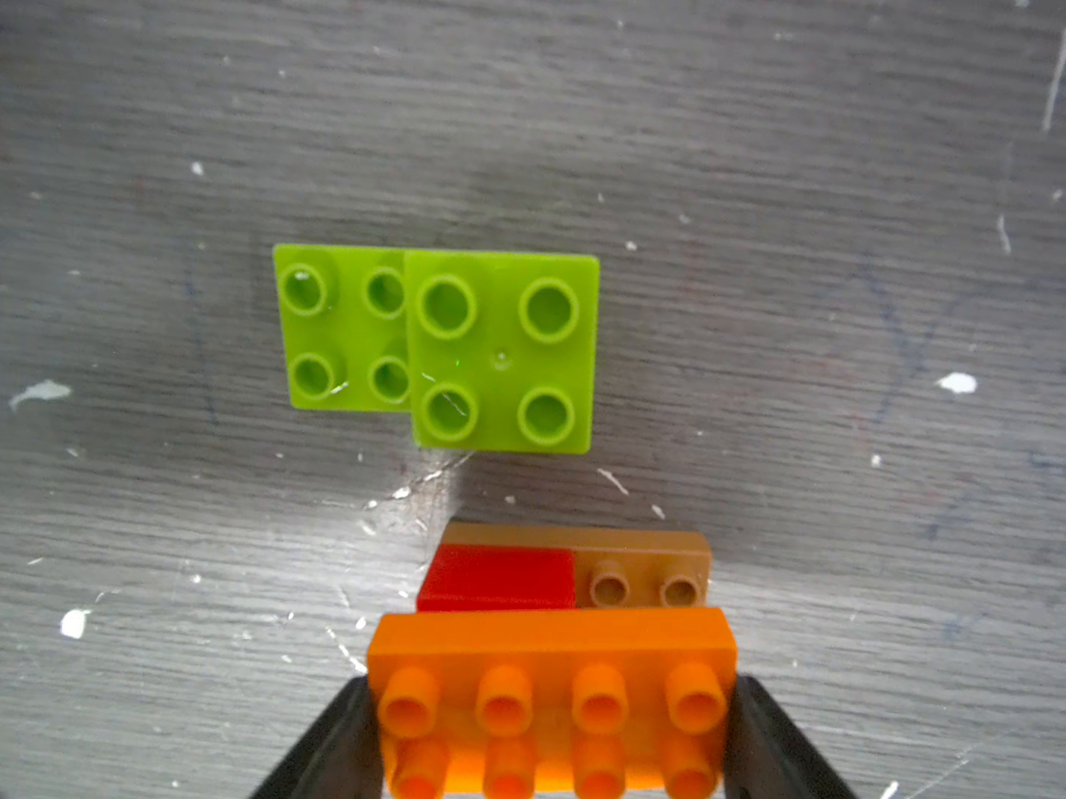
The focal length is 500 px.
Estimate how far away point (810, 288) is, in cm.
10.4
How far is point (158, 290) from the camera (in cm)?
10.9
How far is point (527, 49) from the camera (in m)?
0.09
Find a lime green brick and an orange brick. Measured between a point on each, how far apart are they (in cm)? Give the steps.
Lime green brick: at (501, 312), depth ≈ 7.8 cm
Orange brick: at (525, 702), depth ≈ 7.9 cm
Offset in the image plane ≈ 5.7 cm
Depth offset = 7.9 - 7.8 = 0.1 cm
Distance = √(offset in the image plane² + depth offset²) = √(5.7² + 0.1²) = 5.7 cm
